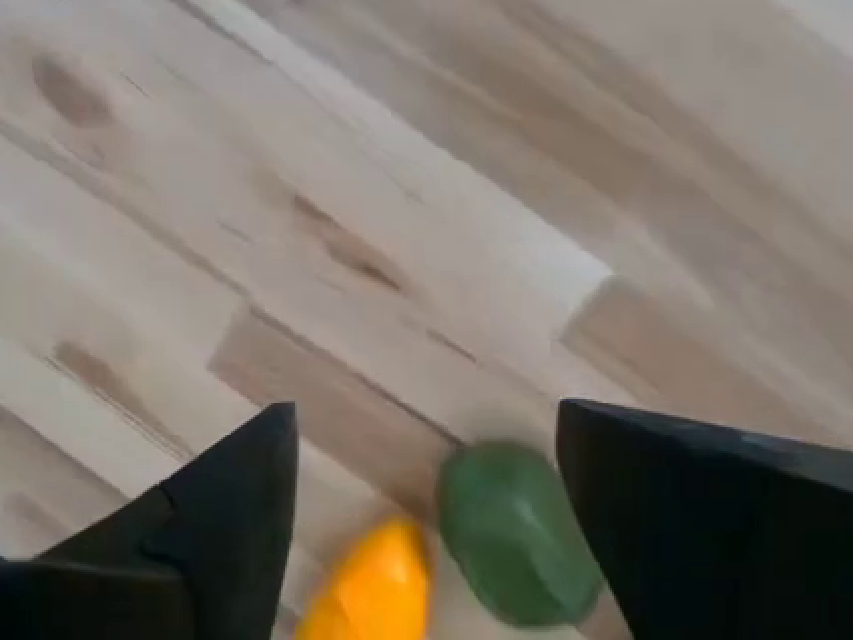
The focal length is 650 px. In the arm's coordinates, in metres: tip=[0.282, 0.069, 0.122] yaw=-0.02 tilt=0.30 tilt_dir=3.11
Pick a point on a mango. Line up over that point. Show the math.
Mango: at (363, 605)
Where the gripper would land: (515, 246)
Error right in the image ≈ -0.040 m
Error up in the image ≈ -0.128 m
Image right, in the arm's axes = (cos(yaw), sin(yaw)) = (cos(-0.02), sin(-0.02)) = (1.000, -0.020)
Image up, in the arm's axes = (-sin(yaw), cos(yaw)) = (0.020, 1.000)
Move = error right * image right + error up * image up = -0.040 * (1.000, -0.020) + (-0.128) * (0.020, 1.000) = (-0.043, -0.127) m
Target = tip + move = (0.282, 0.069) + (-0.043, -0.127) = (0.239, -0.058) m
Distance to move = sqrt((-0.043)^2 + (-0.127)^2) = 0.134 m
Lined up to begin with (within 0.02 m)? 0.134 >= 0.02, so no
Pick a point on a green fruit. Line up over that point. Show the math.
Green fruit: at (521, 535)
Where the gripper would land: (515, 246)
Error right in the image ≈ 0.013 m
Error up in the image ≈ -0.089 m
Image right, in the arm's axes = (cos(yaw), sin(yaw)) = (cos(-0.02), sin(-0.02)) = (1.000, -0.020)
Image up, in the arm's axes = (-sin(yaw), cos(yaw)) = (0.020, 1.000)
Move = error right * image right + error up * image up = 0.013 * (1.000, -0.020) + (-0.089) * (0.020, 1.000) = (0.011, -0.089) m
Target = tip + move = (0.282, 0.069) + (0.011, -0.089) = (0.293, -0.020) m
Distance to move = sqrt(0.011^2 + (-0.089)^2) = 0.090 m
Lined up to begin with (within 0.02 m)? 0.090 >= 0.02, so no
